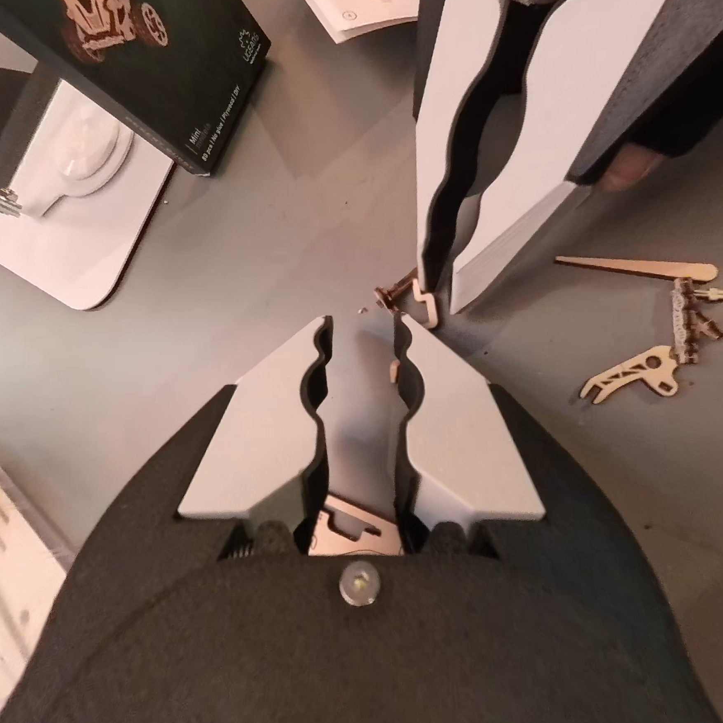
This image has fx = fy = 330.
What depth would a depth sensor at the camera report for point (171, 189), in cm? Number only.
22.2
Estimate how far point (707, 236) lies from point (171, 189) in the physical scene. Measure in cm. Number only.
28.8
Of point (450, 660) and point (162, 362), which lies nearer to the camera?
point (450, 660)
what is distance of point (132, 453) to the camera
Measure in cm. Number only.
20.1
